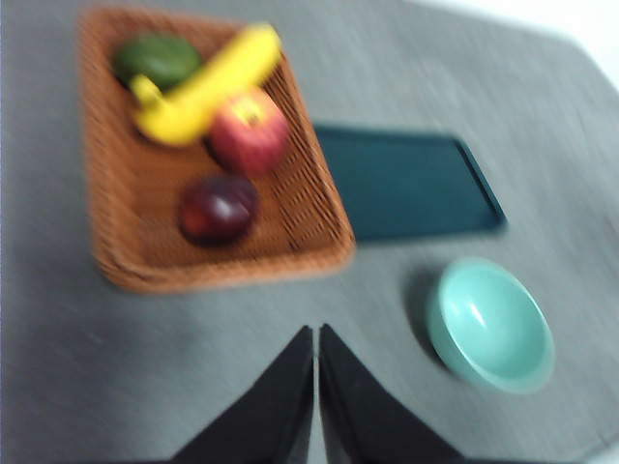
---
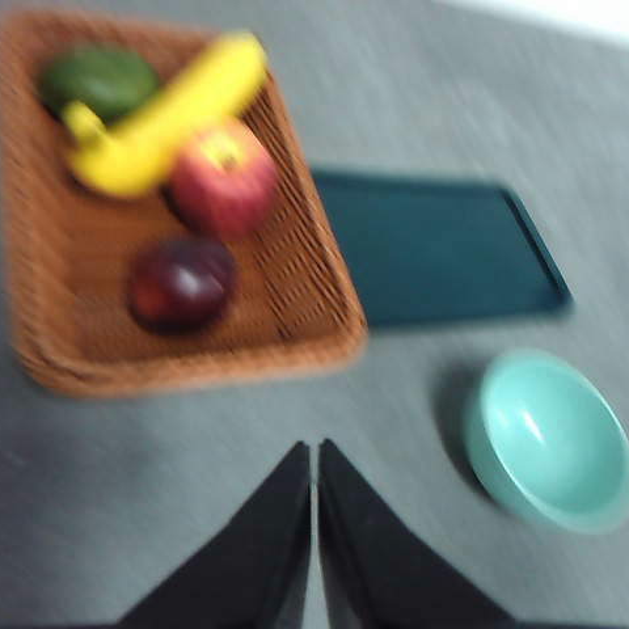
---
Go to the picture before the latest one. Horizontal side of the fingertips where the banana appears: left
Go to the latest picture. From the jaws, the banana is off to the left as seen in the photo.
